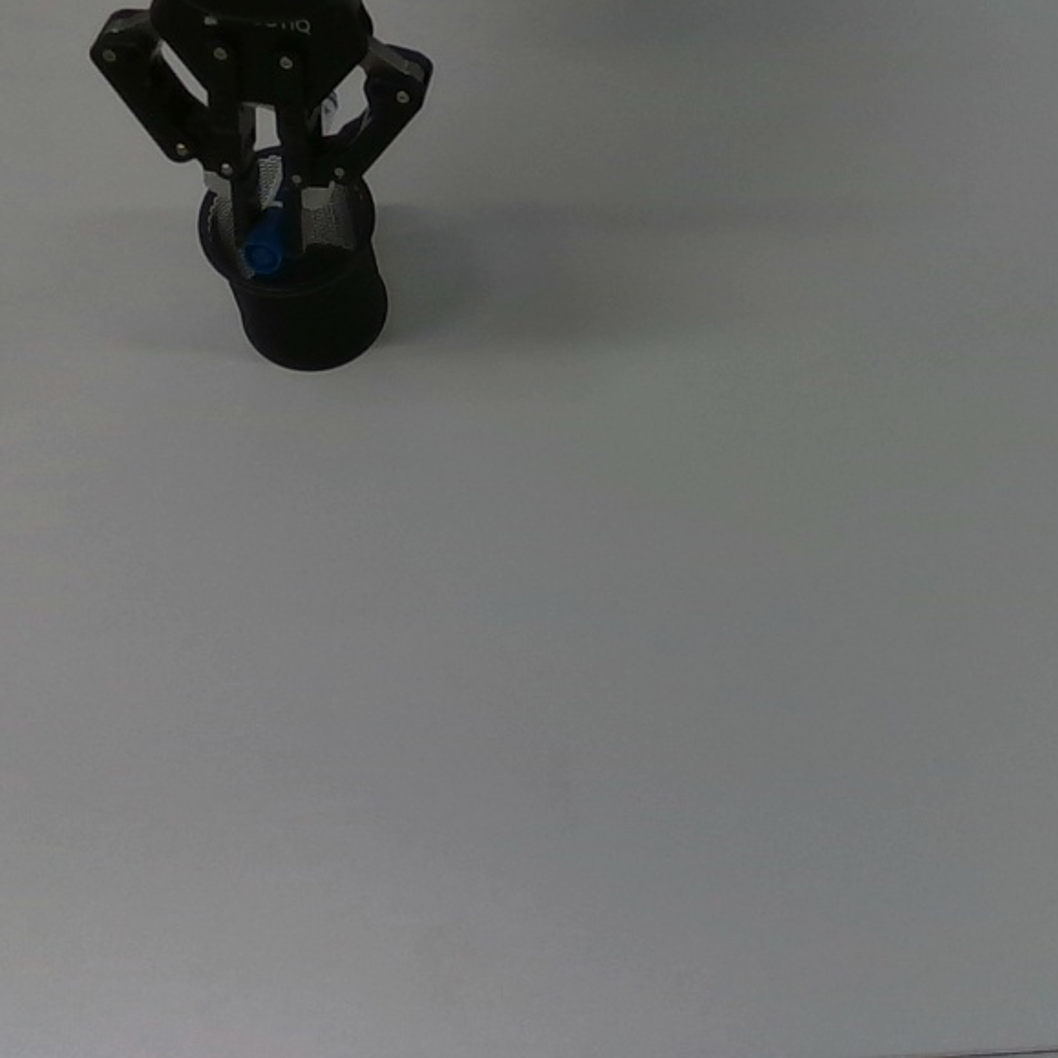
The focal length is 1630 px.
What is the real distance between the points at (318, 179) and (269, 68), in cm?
5.6
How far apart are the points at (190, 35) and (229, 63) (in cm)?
1.9
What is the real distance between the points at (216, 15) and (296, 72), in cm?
4.3
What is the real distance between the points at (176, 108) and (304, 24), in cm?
8.5
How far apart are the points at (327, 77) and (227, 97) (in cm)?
4.1
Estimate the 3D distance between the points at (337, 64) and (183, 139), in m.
0.077
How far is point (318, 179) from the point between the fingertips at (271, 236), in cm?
4.6
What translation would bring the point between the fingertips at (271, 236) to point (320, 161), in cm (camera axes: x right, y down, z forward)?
2.9, -2.7, -3.7
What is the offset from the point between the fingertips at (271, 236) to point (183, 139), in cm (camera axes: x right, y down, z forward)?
-2.5, -3.5, -4.6
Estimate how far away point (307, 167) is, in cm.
66.7
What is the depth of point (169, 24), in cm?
62.7
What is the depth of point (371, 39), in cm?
63.9
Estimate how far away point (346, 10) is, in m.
0.619
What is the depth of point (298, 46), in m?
0.630
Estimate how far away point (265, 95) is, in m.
0.646
